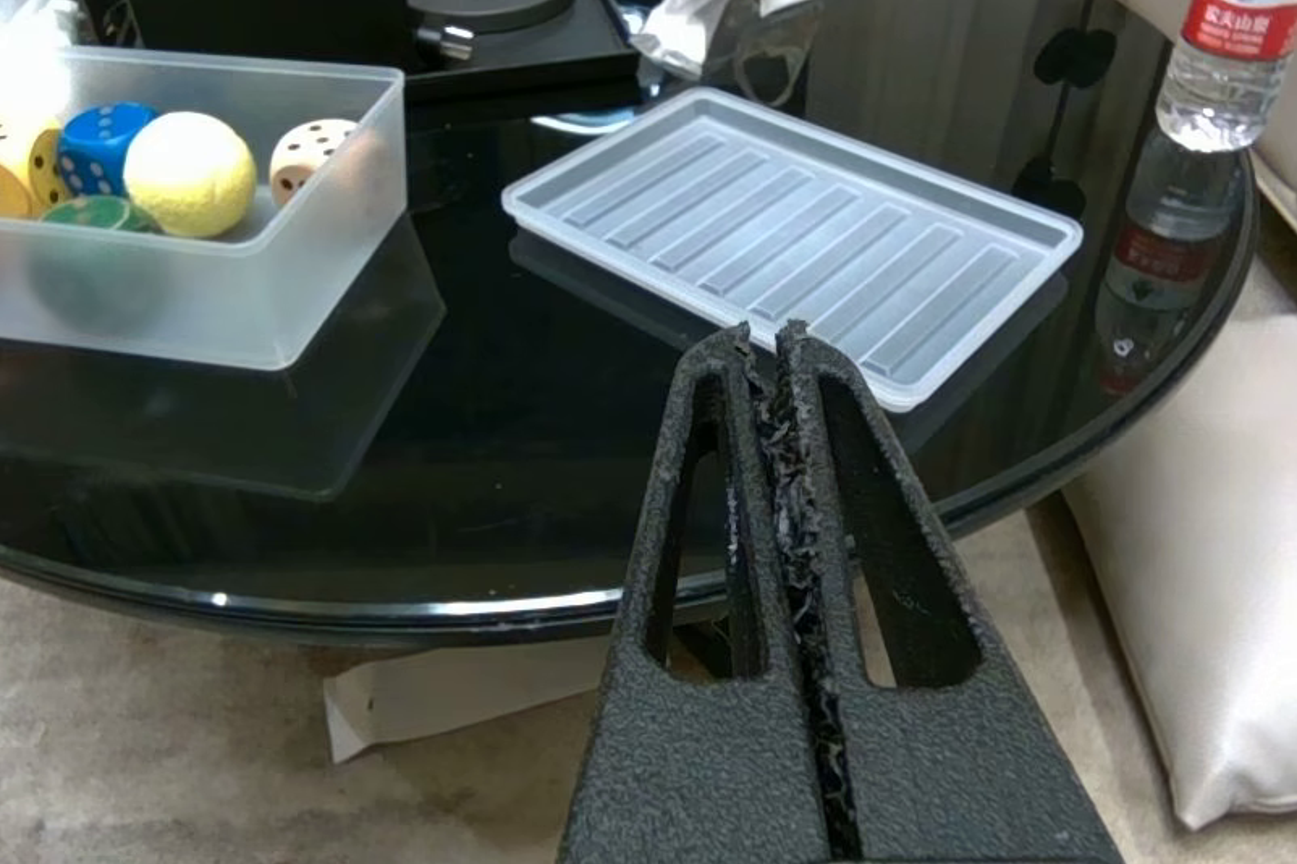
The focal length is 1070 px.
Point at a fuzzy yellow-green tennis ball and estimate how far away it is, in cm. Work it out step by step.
Pixel: (188, 169)
Opposite edges: (123, 174), (254, 174)
Apparent size = 254 − 123 = 131 px
True size ≈ 6.3 cm
Depth = focal length × true size ÷ apparent size = 1070 × 6.3 ÷ 131 = 51.5 cm
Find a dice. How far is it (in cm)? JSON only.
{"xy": [102, 128], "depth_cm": 55.3}
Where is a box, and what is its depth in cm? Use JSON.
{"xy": [225, 298], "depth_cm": 45.0}
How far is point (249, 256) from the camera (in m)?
0.43
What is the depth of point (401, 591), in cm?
39.9
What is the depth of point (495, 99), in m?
0.69
